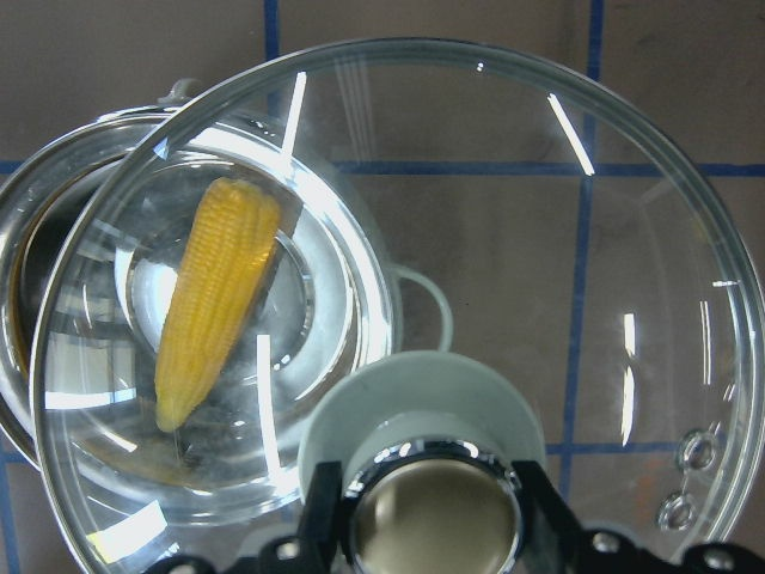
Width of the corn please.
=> Probably around 45 mm.
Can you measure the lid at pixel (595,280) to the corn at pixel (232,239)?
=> approx 287 mm
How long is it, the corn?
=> Somewhere around 157 mm.
